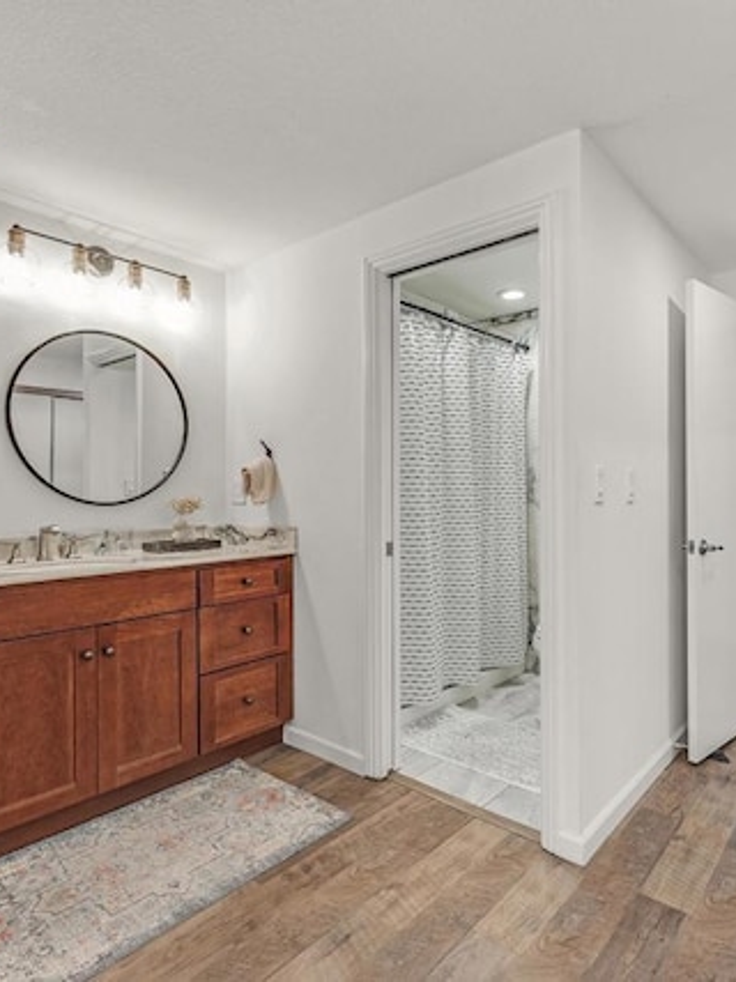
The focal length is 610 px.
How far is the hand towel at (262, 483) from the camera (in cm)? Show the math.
Edges: (263, 457), (263, 504)
Actual size ≈ 22.3 cm
Apparent size = 504 − 457 = 47 px
Depth = focal length × actual size ÷ apparent size = 610 × 22.3 ÷ 47 = 289.4 cm
